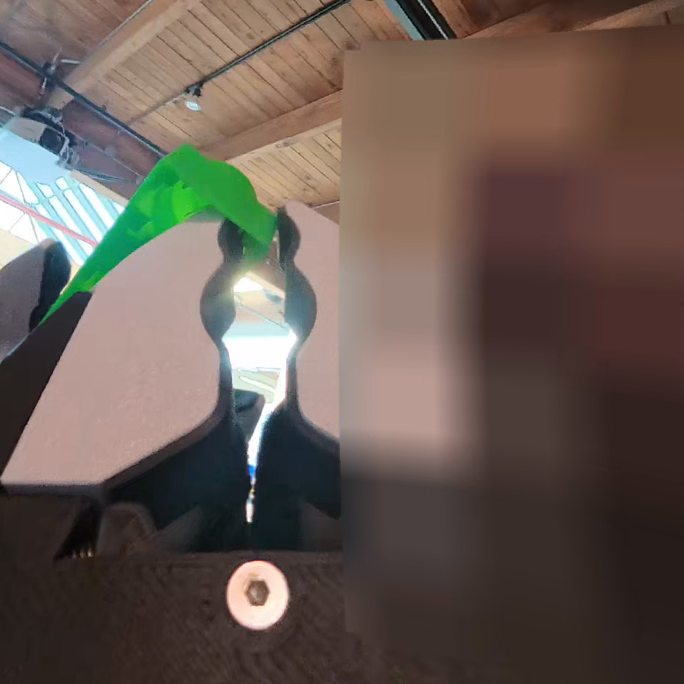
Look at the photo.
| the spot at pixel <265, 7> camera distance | 107 inches. |
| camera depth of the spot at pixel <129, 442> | 3 inches. |
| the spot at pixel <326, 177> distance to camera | 172 inches. |
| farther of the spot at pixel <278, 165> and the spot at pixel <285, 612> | The spot at pixel <278, 165>. |
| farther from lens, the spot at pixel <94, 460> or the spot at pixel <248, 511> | The spot at pixel <248, 511>. |
